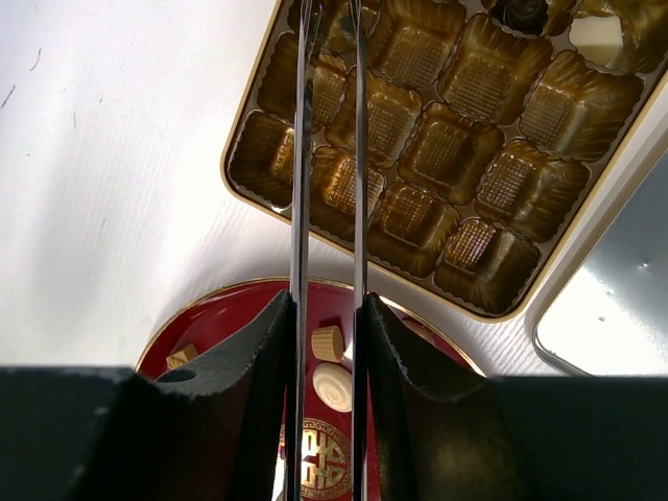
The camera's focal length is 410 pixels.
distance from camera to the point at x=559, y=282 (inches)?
Approximately 9.8 in
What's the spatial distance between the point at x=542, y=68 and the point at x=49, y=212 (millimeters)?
Approximately 365 mm
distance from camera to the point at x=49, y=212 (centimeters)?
Approximately 33.3 cm
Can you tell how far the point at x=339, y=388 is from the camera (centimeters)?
Approximately 28.2 cm
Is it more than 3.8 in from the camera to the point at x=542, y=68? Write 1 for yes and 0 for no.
1
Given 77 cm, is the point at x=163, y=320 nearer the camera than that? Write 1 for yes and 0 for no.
1
